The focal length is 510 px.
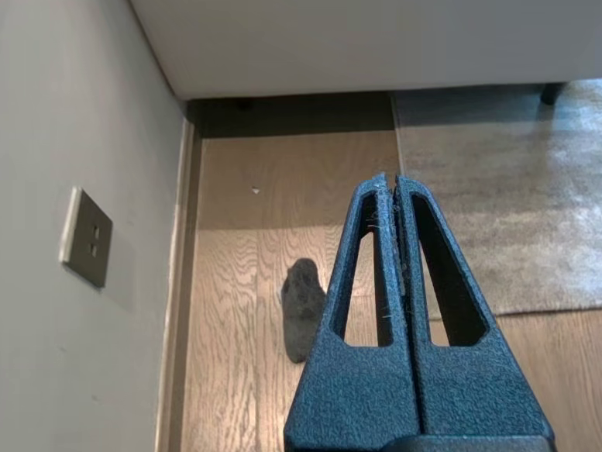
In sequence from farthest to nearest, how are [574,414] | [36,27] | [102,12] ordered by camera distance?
[574,414]
[102,12]
[36,27]

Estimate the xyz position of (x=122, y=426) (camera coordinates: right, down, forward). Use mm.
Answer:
(-217, 246, 644)

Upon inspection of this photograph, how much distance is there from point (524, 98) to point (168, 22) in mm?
720

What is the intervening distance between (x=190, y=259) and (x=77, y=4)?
470 millimetres

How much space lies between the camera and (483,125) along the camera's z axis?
100.6cm

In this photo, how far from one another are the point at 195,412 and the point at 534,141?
80.6 centimetres

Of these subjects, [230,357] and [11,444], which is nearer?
[11,444]

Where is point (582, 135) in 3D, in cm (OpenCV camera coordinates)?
(57.4, -18.5, 98.2)

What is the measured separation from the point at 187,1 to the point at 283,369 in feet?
1.892

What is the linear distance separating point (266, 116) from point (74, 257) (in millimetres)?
612

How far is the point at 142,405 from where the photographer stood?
714mm

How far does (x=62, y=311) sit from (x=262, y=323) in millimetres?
410

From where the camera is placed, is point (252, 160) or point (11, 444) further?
point (252, 160)

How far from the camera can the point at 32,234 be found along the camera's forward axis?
472 millimetres

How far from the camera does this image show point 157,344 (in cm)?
77.5

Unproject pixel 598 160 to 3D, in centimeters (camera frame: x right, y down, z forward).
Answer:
(59.1, -12.9, 95.3)

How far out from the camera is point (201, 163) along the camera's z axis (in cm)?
102.5

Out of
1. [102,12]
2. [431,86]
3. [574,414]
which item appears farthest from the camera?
[431,86]

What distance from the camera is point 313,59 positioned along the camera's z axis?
2.666 ft

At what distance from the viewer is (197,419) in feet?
2.699

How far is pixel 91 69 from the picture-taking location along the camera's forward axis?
1.955 feet

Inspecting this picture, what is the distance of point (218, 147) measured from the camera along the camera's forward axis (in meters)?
1.037
